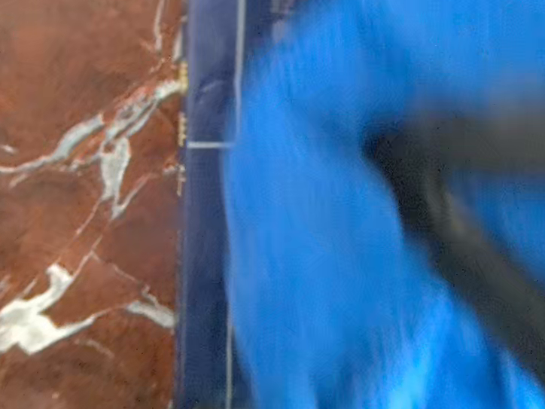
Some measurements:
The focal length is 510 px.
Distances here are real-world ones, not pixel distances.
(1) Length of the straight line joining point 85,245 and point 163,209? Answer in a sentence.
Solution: It's about 0.6 inches.
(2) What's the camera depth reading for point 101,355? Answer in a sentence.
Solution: That's 3.8 inches.
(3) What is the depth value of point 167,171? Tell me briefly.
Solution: Estimated at 3.8 inches.
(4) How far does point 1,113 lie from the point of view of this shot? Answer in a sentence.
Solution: That's 3.2 inches.
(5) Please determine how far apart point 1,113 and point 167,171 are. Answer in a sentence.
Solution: My estimate is 1.3 inches.
